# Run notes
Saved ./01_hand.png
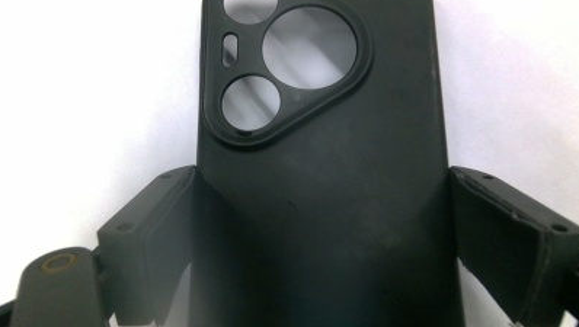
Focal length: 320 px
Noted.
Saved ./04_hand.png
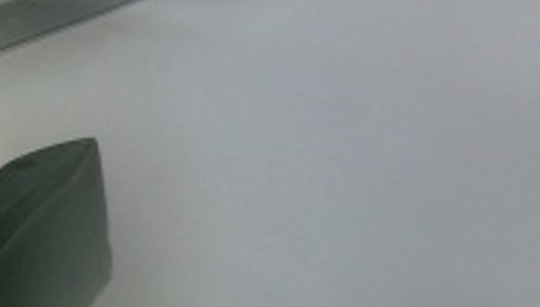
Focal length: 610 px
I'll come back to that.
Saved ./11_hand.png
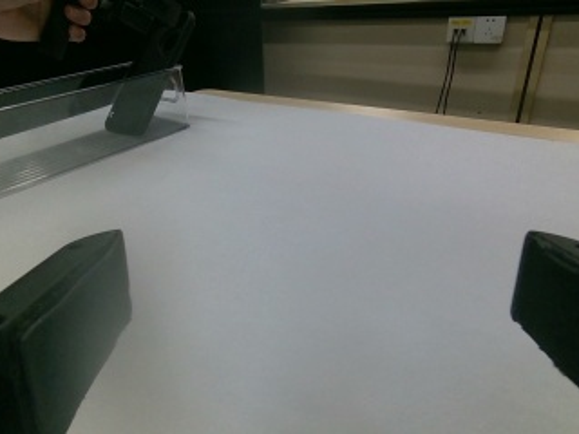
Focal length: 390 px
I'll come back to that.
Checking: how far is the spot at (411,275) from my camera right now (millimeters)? 225
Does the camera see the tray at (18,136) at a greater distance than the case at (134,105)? no
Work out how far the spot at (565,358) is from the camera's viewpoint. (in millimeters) 78
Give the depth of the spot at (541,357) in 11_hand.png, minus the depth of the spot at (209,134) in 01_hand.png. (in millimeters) 84
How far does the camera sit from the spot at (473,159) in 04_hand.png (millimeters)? 247
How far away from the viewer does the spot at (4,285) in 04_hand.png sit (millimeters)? 68
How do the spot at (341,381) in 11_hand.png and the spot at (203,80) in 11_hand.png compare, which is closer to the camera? spot at (341,381) in 11_hand.png
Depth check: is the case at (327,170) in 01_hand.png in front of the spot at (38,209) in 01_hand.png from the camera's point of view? yes
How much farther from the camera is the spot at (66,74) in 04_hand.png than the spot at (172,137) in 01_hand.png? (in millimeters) 253
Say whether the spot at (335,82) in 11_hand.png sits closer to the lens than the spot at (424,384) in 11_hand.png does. no
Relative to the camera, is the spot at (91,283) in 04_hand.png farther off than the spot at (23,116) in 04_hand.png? no
